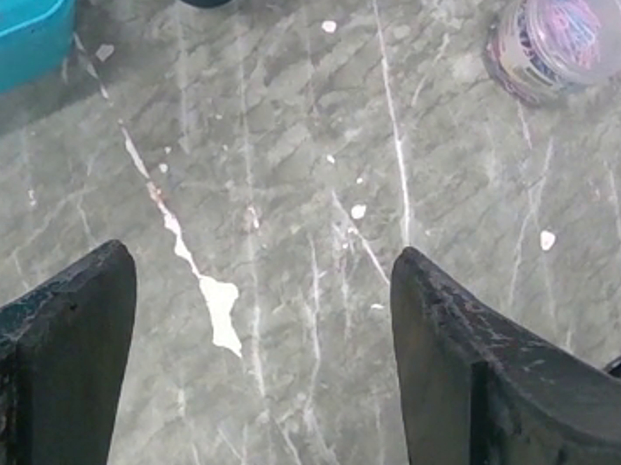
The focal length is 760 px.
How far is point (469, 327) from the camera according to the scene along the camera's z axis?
0.10 meters

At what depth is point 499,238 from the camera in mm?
394

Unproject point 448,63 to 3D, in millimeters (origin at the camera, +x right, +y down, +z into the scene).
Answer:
(73, -90, 396)

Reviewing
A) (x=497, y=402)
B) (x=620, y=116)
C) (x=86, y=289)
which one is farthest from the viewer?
(x=620, y=116)

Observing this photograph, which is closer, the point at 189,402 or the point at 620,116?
the point at 189,402

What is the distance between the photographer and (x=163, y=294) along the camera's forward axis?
13.36 inches

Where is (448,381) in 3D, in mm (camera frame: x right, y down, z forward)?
(17, 19, 97)

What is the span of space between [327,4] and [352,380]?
186 millimetres

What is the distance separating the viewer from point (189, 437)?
0.34m

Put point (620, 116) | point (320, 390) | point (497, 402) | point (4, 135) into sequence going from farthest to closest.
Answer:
point (620, 116), point (320, 390), point (4, 135), point (497, 402)

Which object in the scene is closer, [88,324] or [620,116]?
[88,324]

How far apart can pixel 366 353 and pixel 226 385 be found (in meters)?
0.07

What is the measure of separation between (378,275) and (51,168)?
16.1 cm

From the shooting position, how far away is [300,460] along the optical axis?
1.153ft

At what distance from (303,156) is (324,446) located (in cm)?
13.5

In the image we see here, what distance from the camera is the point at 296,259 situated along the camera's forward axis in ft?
1.18

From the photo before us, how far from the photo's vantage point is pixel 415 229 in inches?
14.95

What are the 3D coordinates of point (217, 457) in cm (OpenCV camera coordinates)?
(-4.1, 9.8, 34.0)

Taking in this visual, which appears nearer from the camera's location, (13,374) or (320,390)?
(13,374)

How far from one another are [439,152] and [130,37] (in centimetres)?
16.5

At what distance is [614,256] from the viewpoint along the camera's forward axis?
1.359 ft

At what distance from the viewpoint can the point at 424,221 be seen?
0.38 m
